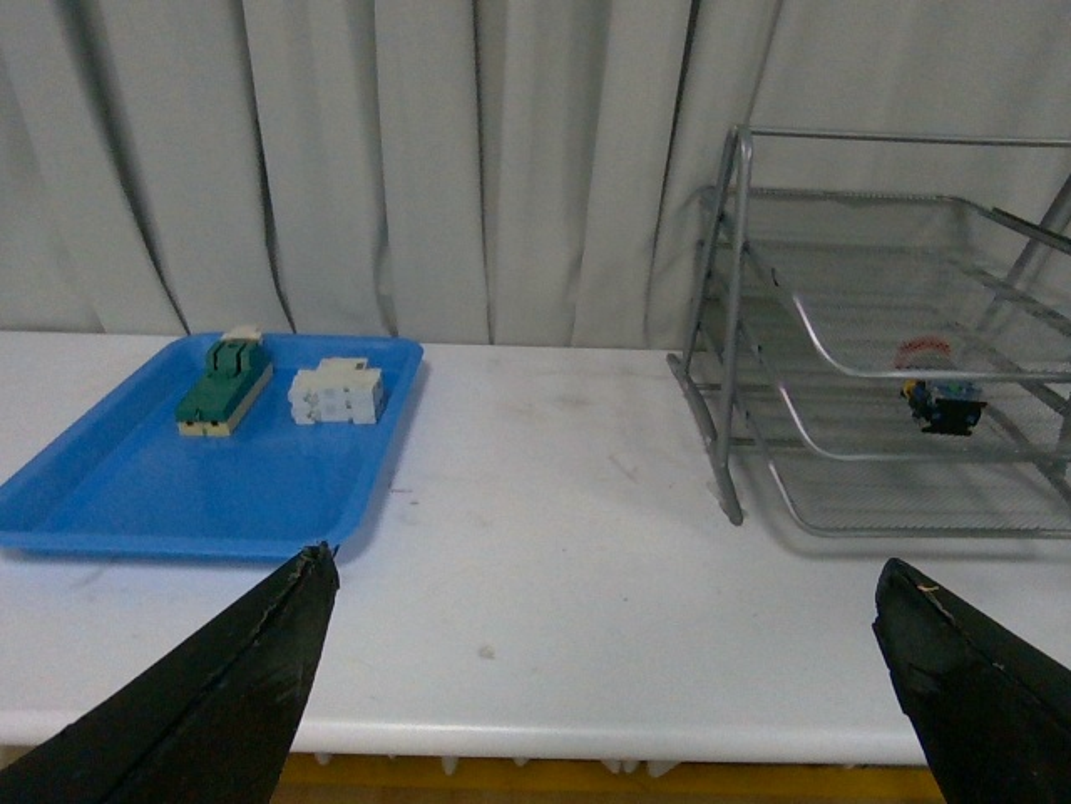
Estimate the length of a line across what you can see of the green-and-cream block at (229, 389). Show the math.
Real size ≈ 5.4 cm
Edges: (203, 374), (254, 403)
Size in the image = √((254 − 203)² + (403 − 374)²) = 59 px
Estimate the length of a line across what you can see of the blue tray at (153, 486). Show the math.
Real size ≈ 27.4 cm
Edges: (53, 441), (390, 451)
Size in the image = √((390 − 53)² + (451 − 441)²) = 337 px
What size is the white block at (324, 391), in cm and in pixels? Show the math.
Real size ≈ 8.3 cm
Edges: (290, 391), (382, 391)
Size in the image = 382 − 290 = 92 px
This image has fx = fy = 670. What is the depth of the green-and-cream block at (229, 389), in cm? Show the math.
Depth = focal length × real size / size in the image = 670 × 5.4 / 59 = 61.3 cm
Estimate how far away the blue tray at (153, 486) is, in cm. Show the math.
Depth = focal length × real size / size in the image = 670 × 27.4 / 337 = 54.5 cm
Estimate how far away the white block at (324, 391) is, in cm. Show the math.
Depth = focal length × real size / size in the image = 670 × 8.3 / 92 = 60.4 cm
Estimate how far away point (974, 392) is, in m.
0.522
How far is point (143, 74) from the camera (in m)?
0.613
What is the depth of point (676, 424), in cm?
63.9
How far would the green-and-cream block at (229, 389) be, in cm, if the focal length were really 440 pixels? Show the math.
Depth = focal length × real size / size in the image = 440 × 5.4 / 59 = 40.3 cm
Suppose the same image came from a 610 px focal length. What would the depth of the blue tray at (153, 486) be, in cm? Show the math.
Depth = focal length × real size / size in the image = 610 × 27.4 / 337 = 49.6 cm
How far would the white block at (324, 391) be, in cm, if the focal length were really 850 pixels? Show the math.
Depth = focal length × real size / size in the image = 850 × 8.3 / 92 = 76.7 cm
